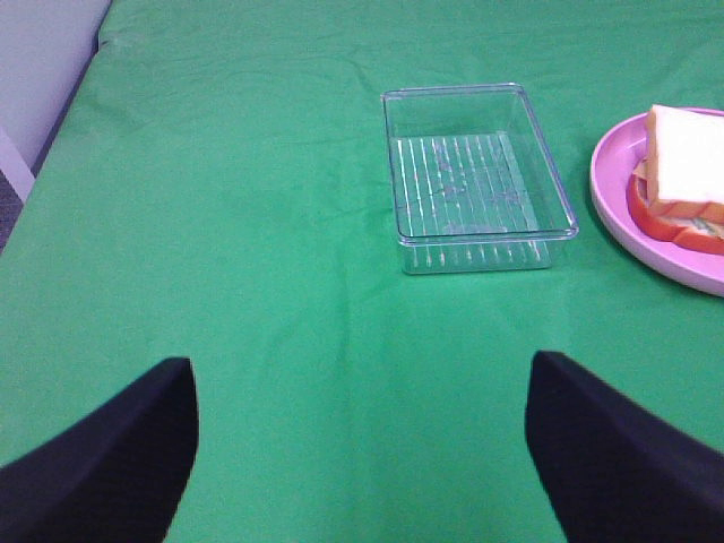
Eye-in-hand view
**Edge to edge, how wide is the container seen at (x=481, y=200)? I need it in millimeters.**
Approximately 141 mm.

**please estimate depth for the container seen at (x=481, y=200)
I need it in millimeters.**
The container seen at (x=481, y=200) sits about 497 mm away.

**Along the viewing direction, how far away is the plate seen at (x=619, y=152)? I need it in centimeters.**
About 51.5 cm from the camera.

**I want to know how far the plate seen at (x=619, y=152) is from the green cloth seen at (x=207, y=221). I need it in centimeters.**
Estimated: 37.8 cm.

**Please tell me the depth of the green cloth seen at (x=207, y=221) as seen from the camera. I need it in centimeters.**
49.1 cm or so.

